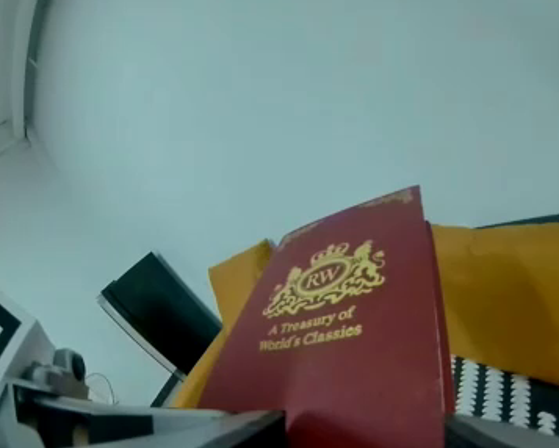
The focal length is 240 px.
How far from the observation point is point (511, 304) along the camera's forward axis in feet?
0.912

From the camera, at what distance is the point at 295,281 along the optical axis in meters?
0.183

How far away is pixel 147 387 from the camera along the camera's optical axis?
1.490 metres

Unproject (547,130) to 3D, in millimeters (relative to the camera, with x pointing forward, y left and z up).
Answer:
(322, -547, 269)

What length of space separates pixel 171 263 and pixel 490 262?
154.8 cm

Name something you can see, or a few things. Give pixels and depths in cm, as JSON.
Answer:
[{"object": "book", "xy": [349, 409], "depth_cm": 8.4}]

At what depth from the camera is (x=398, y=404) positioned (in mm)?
73

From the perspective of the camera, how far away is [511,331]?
279 mm

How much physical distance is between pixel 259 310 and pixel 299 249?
69mm

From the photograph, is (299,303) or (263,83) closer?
(299,303)

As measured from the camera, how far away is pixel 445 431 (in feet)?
0.172

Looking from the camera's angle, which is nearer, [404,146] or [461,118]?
[461,118]

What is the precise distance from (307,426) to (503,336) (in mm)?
490

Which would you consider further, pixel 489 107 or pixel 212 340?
pixel 212 340

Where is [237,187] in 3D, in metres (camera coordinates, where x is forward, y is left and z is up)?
(0.923, 0.153, 0.134)

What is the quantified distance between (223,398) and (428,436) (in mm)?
132

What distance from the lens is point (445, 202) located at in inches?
21.17

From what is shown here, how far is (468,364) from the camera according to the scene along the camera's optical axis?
1.280 ft
